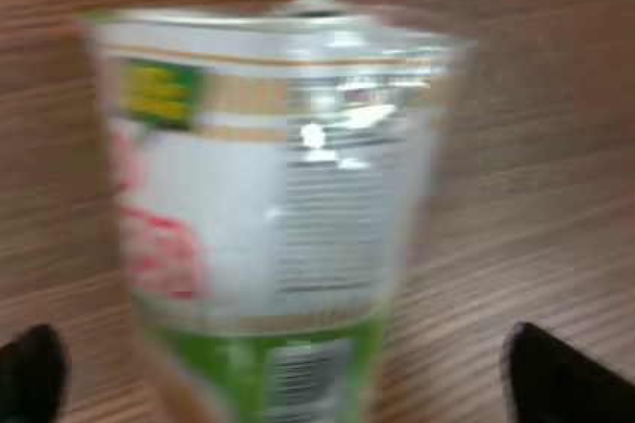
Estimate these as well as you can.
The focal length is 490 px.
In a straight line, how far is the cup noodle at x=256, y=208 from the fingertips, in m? 0.029 meters.
